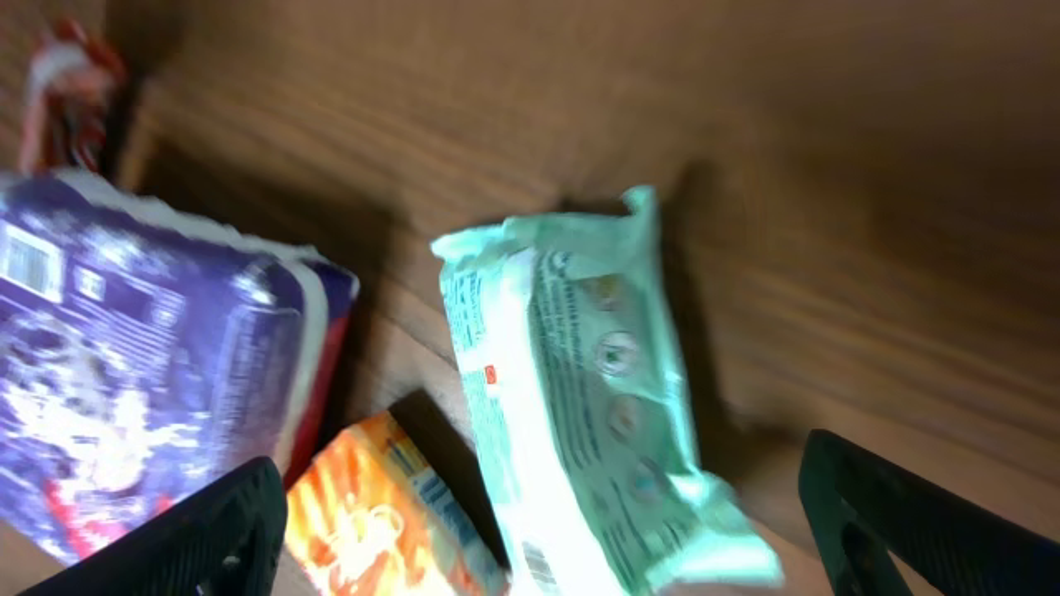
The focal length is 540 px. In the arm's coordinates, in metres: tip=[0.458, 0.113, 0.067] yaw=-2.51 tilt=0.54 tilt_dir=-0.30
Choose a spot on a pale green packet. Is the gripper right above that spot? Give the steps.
Pale green packet: at (623, 523)
Spot straight below the gripper: (581, 434)
Error right in the picture ≈ 0.010 m
Error up in the picture ≈ -0.023 m
Picture right, in the arm's axes = (cos(yaw), sin(yaw)) = (cos(-2.51), sin(-2.51)) = (-0.807, -0.590)
Picture up, in the arm's axes = (-sin(yaw), cos(yaw)) = (0.590, -0.807)
Move = error right × picture right + error up × picture up = 0.010 × (-0.807, -0.590) + (-0.023) × (0.590, -0.807) = (-0.022, 0.013) m
Target = tip + move = (0.458, 0.113) + (-0.022, 0.013) = (0.436, 0.126) m
Distance to move = √((-0.022)² + 0.013²) = 0.026 m
Lined up (within 0.02 m)? 0.026 ≥ 0.02, so no
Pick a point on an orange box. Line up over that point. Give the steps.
Orange box: at (381, 538)
Spot straight below the gripper: (581, 434)
Error right in the picture ≈ -0.066 m
Error up in the picture ≈ -0.041 m
Picture right, in the arm's axes = (cos(yaw), sin(yaw)) = (cos(-2.51), sin(-2.51)) = (-0.807, -0.590)
Picture up, in the arm's axes = (-sin(yaw), cos(yaw)) = (0.590, -0.807)
Move = error right × picture right + error up × picture up = -0.066 × (-0.807, -0.590) + (-0.041) × (0.590, -0.807) = (0.029, 0.072) m
Target = tip + move = (0.458, 0.113) + (0.029, 0.072) = (0.487, 0.185) m
Distance to move = √(0.029² + 0.072²) = 0.078 m
Lined up already (within 0.02 m)? 0.078 ≥ 0.02, so no
